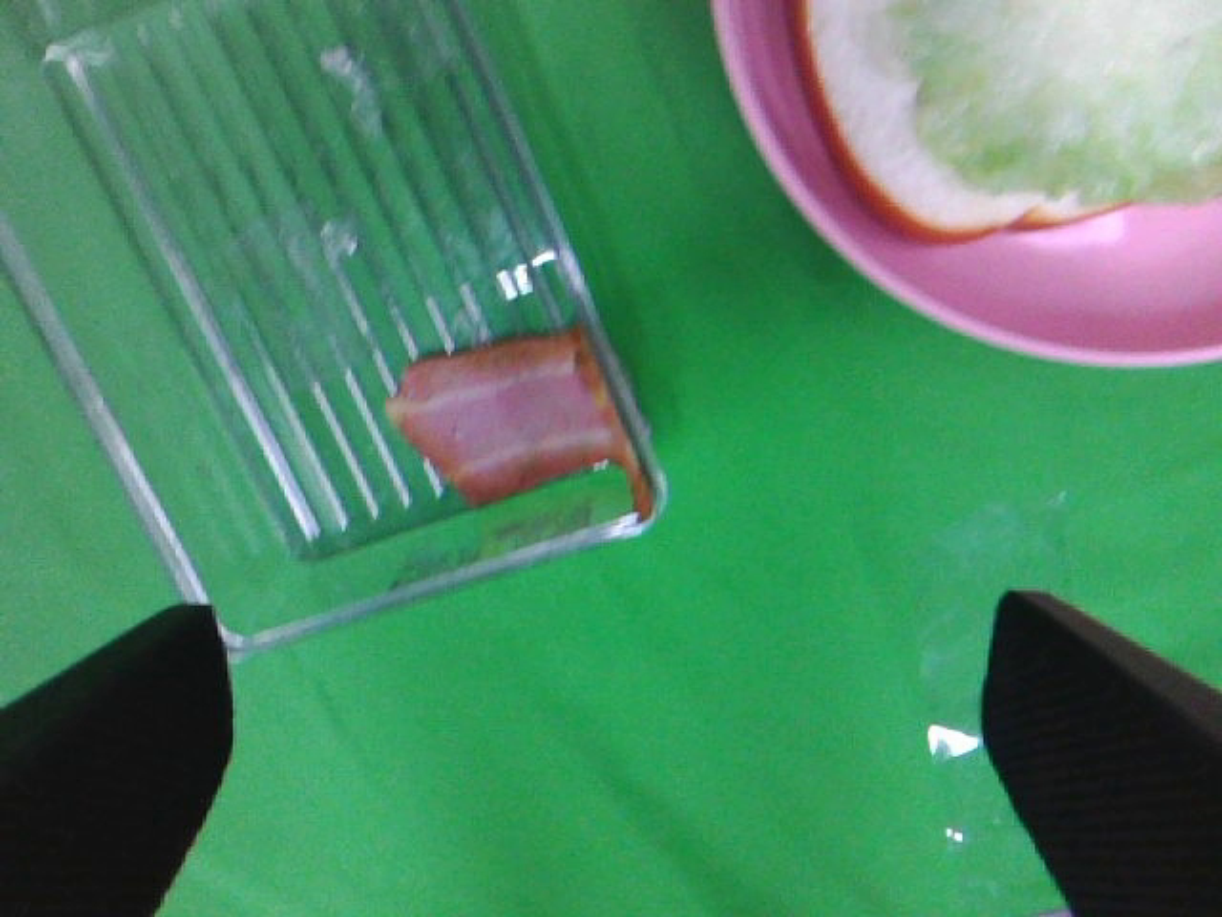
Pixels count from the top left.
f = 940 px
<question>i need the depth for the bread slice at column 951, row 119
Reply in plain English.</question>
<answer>The camera is 233mm from the bread slice at column 951, row 119.</answer>
